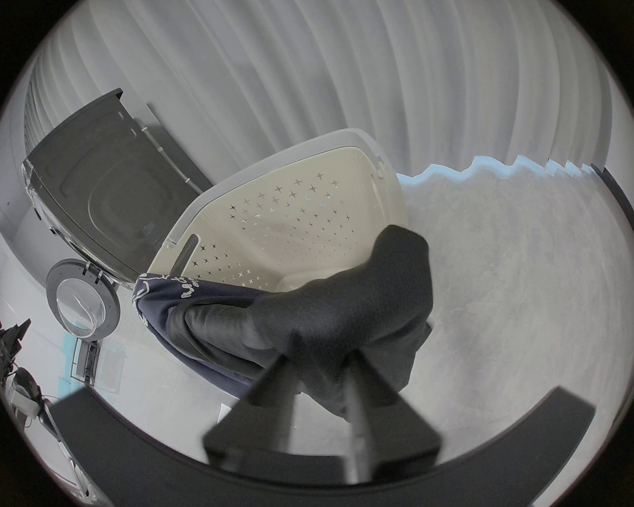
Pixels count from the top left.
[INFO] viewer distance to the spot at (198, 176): 58.0 cm
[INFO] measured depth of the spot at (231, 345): 12.0 cm
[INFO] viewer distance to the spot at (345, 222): 33.2 cm
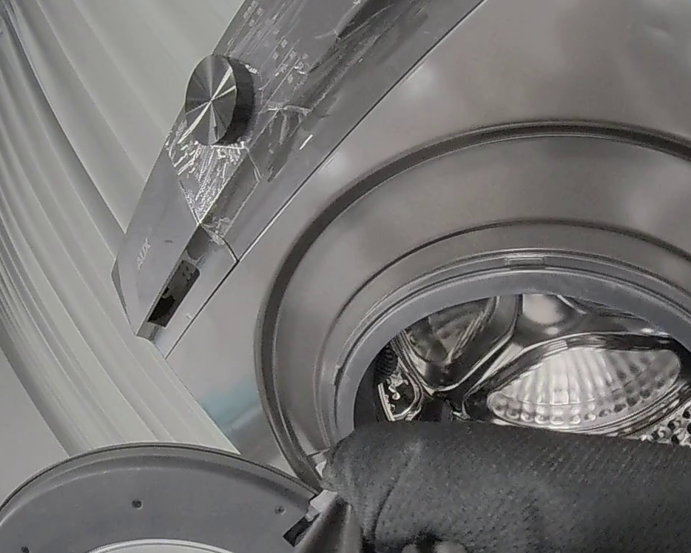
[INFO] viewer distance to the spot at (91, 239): 134.8 cm
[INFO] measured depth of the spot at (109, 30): 97.7 cm
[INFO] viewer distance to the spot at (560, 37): 14.0 cm
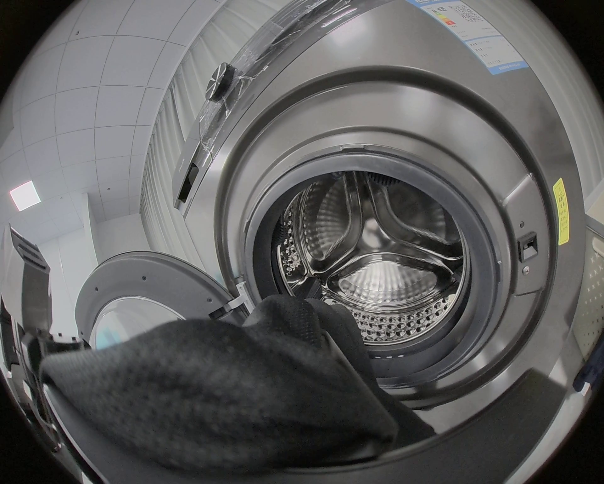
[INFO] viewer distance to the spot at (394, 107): 9.6 cm
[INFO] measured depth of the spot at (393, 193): 36.7 cm
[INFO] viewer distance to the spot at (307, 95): 12.3 cm
